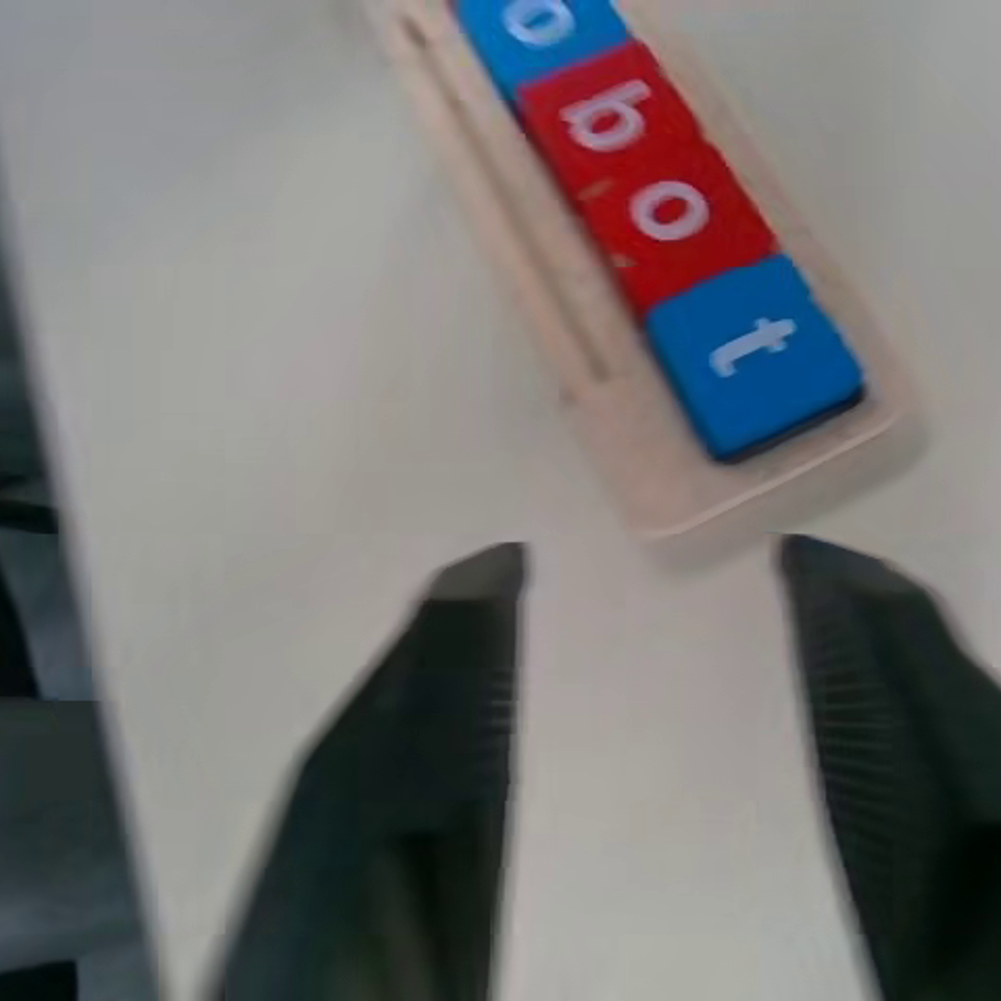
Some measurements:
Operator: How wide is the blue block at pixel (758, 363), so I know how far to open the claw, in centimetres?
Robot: 3.2 cm
